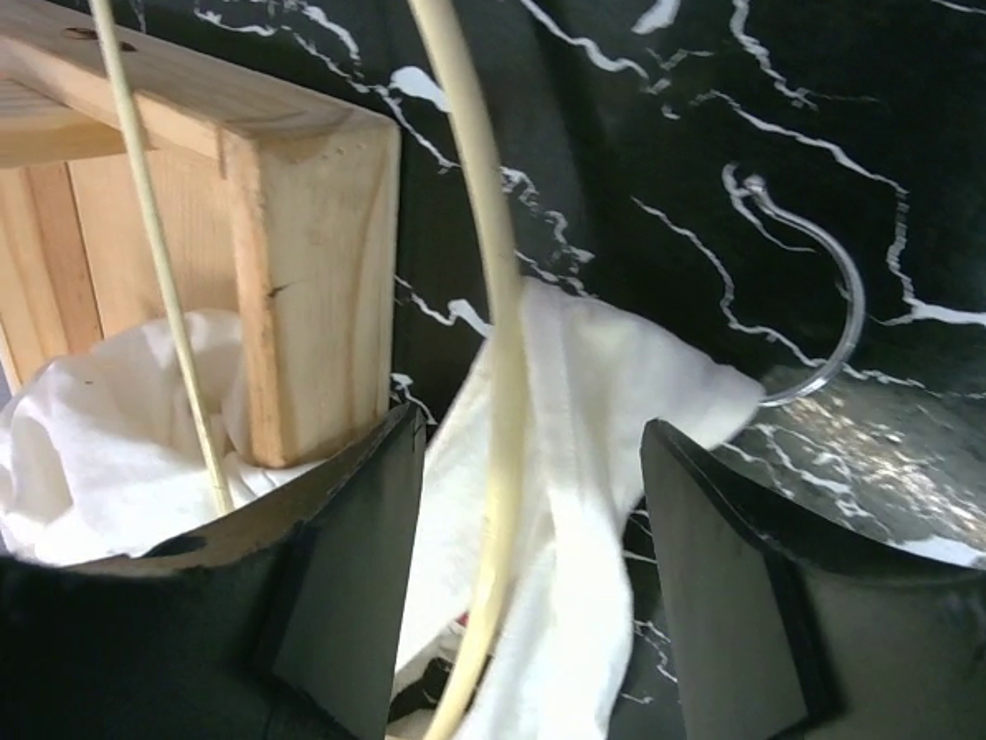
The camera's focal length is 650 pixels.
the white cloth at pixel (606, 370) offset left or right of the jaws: 0.8 in right
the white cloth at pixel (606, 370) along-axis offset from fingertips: 0.8 in
